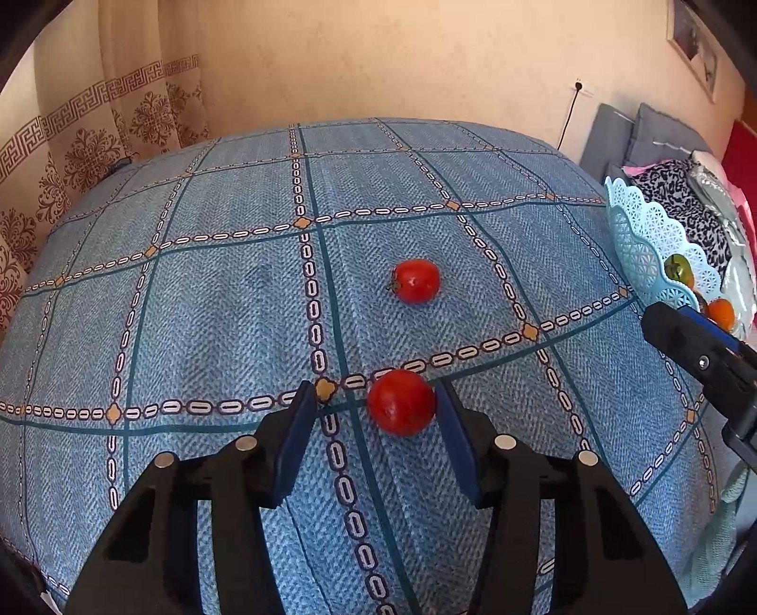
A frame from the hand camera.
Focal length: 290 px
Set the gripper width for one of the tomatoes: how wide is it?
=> 0.03 metres
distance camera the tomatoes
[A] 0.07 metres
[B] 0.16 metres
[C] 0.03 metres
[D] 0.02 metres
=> [B]
